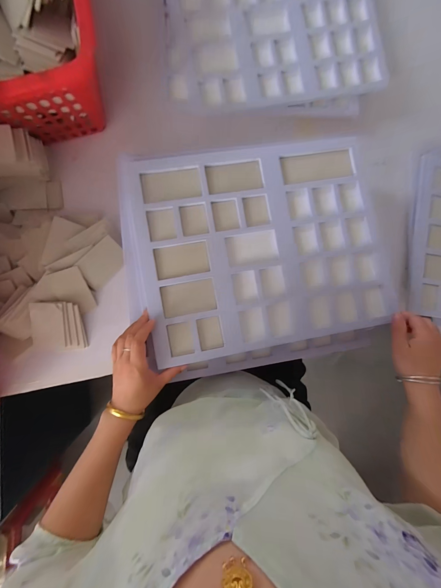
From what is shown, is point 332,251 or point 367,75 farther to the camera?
point 367,75

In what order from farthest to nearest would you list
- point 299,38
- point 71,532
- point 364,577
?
point 299,38 > point 71,532 > point 364,577

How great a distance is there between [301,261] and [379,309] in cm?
16.6

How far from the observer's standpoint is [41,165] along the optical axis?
1.432ft

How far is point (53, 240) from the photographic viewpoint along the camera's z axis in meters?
0.444

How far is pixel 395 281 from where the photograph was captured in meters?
0.544

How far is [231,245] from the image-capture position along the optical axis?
424mm

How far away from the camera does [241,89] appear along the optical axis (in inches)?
19.41

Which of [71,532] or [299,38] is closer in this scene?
[71,532]

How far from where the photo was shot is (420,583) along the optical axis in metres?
0.167

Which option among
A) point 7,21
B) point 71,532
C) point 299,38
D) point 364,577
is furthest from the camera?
point 299,38

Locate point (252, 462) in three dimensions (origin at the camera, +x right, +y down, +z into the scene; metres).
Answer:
(0.033, 0.171, 0.248)

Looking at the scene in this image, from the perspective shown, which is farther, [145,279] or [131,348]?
[145,279]

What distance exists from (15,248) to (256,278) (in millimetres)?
441

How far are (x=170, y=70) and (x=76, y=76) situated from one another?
0.217 metres

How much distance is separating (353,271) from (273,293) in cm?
15.5

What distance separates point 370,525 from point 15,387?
57.6 centimetres

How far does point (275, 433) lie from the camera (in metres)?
0.279

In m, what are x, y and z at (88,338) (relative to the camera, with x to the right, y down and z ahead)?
(-0.261, 0.088, 0.484)

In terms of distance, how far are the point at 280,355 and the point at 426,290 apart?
0.356m

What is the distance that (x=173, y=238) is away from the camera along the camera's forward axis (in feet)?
1.364

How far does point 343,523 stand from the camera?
19.7 cm

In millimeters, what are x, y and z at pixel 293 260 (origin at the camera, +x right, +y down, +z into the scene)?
(128, -59, 431)
